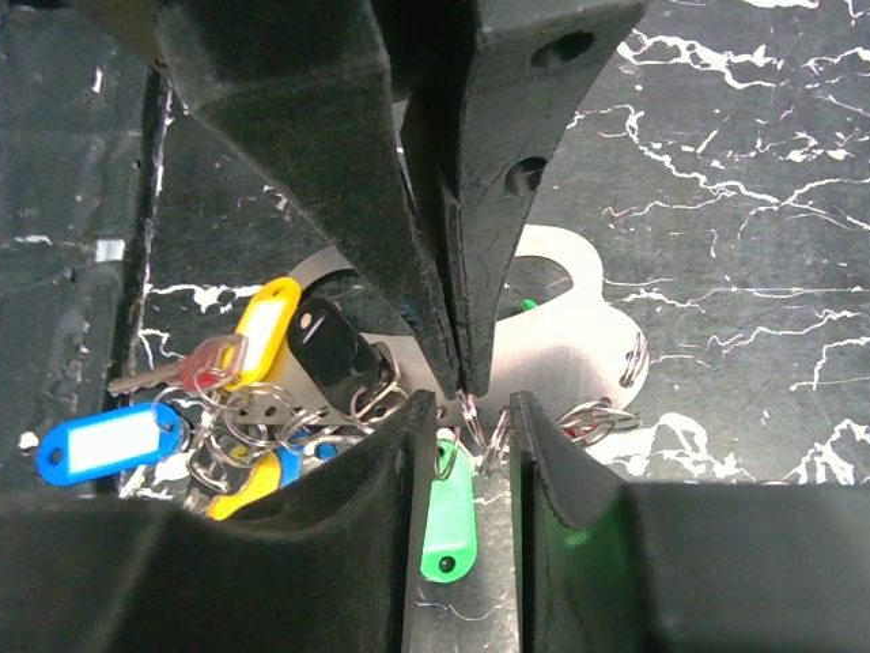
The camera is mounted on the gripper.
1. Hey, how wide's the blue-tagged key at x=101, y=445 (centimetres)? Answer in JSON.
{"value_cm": 2.1}
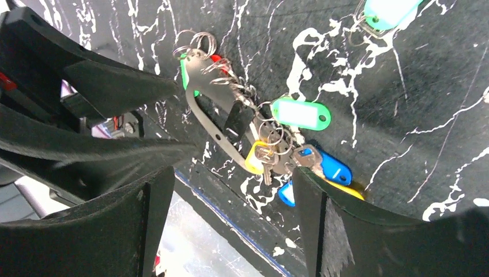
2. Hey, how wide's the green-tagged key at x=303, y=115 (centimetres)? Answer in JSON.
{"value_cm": 2.0}
